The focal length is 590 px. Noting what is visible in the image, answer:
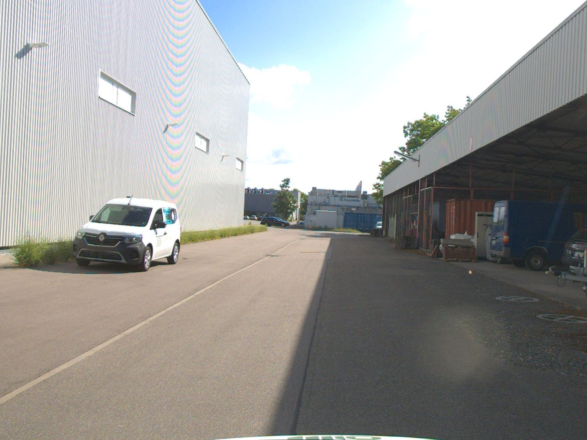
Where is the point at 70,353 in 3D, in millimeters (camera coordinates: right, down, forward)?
(-2563, 1466, 6878)

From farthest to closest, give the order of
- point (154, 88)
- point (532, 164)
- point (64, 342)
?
point (532, 164)
point (154, 88)
point (64, 342)

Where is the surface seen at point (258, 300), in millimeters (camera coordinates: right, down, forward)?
(-671, 1469, 11289)

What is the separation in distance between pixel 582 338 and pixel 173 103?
96.0 feet

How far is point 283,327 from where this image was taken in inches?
332

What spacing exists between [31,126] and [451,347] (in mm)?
15727

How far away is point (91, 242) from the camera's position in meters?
14.5

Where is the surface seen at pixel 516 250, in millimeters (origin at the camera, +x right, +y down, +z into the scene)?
(7553, 1007, 19983)

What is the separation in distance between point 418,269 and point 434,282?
4043mm

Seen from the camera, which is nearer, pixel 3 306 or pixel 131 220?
pixel 3 306

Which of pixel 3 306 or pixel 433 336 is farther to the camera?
pixel 3 306

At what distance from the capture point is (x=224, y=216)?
51036mm

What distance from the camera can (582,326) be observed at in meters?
8.82

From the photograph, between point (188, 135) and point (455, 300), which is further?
point (188, 135)

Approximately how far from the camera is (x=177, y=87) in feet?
113

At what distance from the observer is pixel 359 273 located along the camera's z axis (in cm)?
1706

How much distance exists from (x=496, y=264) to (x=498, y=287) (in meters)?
8.07

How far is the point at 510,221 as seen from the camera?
20.1 metres

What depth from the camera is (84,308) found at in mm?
9562

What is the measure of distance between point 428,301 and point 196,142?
30.3 meters

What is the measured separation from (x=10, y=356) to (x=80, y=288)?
5267 mm

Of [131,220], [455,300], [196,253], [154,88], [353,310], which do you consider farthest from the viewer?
[154,88]

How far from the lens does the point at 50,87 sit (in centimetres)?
1962
